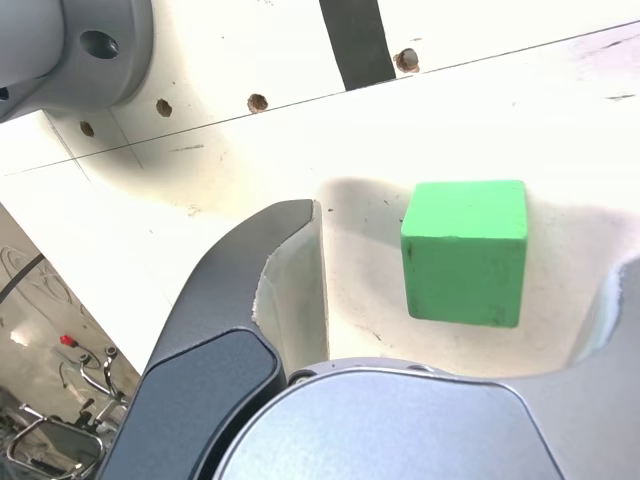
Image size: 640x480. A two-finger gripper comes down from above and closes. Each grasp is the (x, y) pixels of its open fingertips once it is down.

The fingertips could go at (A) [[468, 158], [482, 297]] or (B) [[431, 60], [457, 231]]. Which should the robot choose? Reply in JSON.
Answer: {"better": "A", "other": "finger_hits_object"}

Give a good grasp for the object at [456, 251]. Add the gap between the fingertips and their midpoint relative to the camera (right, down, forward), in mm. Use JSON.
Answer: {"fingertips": [[389, 234], [553, 237]], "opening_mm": 62, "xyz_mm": [60, -2, 158]}

